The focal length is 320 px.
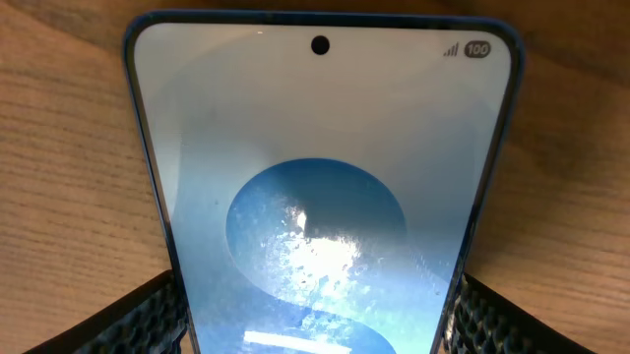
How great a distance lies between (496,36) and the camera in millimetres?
62

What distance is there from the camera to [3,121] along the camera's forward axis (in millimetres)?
76

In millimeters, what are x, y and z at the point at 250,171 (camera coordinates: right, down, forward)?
(-15, -1, 74)

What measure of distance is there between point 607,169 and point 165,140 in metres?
0.105

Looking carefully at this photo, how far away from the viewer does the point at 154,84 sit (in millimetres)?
68

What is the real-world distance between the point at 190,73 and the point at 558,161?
87 millimetres

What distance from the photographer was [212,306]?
0.296 feet

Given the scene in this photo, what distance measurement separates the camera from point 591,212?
3.22 inches

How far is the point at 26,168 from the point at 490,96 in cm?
11.4

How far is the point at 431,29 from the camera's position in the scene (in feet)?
0.200

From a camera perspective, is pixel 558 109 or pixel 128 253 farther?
pixel 128 253

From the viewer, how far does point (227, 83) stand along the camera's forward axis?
0.066m

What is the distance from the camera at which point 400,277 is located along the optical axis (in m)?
0.084

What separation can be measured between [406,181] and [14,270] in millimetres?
120

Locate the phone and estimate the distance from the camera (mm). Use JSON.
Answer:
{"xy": [320, 198], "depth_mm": 76}

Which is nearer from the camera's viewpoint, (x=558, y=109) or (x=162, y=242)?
(x=558, y=109)

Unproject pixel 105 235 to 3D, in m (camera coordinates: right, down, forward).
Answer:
(-0.061, 0.017, 0.091)
